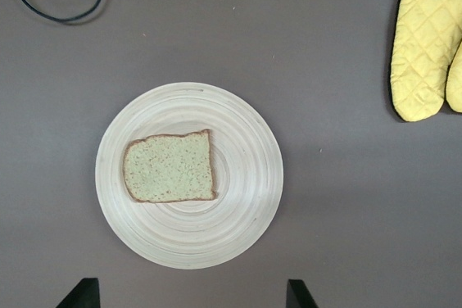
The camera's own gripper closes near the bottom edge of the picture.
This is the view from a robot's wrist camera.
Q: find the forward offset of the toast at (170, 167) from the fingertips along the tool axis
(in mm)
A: 353 millimetres
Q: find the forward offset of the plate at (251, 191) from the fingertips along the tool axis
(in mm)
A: 370 millimetres
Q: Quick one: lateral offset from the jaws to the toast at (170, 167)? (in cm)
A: Left 5.8 centimetres
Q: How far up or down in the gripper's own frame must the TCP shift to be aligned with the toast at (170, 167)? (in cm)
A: Up 4.8 centimetres
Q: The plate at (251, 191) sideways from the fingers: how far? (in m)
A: Right 0.074 metres
